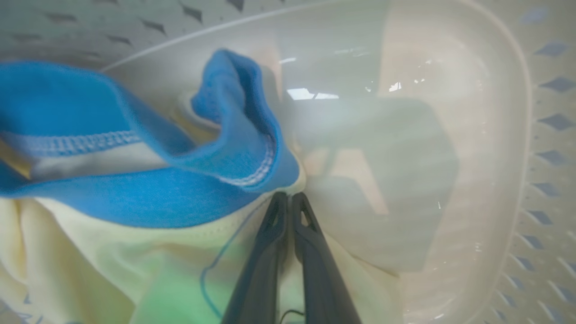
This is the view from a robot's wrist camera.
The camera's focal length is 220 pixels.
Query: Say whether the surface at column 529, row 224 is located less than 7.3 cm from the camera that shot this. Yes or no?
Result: No
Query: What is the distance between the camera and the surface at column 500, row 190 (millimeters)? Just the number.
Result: 129
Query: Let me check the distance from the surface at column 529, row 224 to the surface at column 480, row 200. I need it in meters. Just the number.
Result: 0.029
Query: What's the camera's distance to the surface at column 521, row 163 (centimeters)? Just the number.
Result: 12.0
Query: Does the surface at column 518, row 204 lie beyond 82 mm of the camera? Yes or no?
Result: Yes
